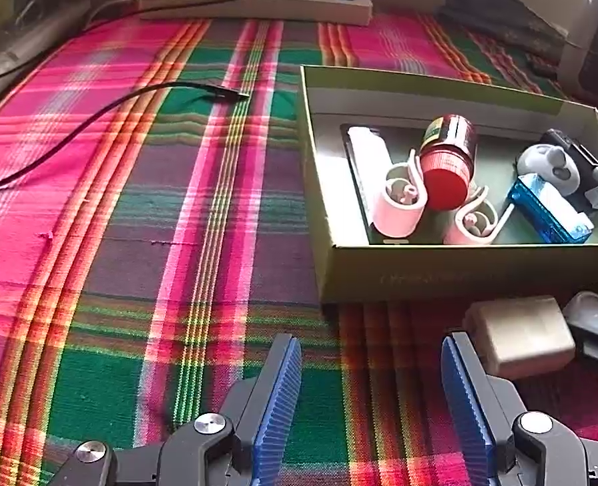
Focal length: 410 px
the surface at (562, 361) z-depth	14 centimeters
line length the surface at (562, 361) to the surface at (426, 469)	7 centimeters
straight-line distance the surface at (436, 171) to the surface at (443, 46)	29 centimeters
